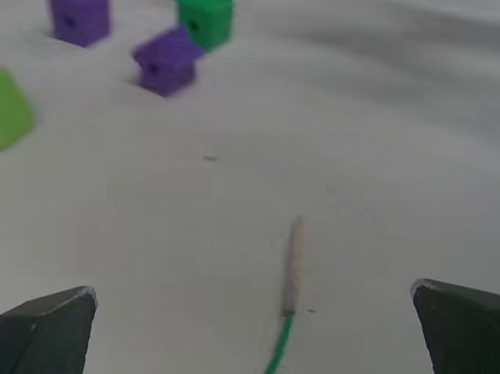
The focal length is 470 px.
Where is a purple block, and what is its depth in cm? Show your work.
Position in the image: (78, 5)
Edges: (51, 14), (109, 14)
Apparent size = 109 - 51 = 58 px
Physical size ≈ 3.9 cm
Depth = focal length × physical size / apparent size = 470 × 3.9 / 58 = 31.6 cm
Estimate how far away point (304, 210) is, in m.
0.21
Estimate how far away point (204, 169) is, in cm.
23.2
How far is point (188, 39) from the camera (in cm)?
27.8
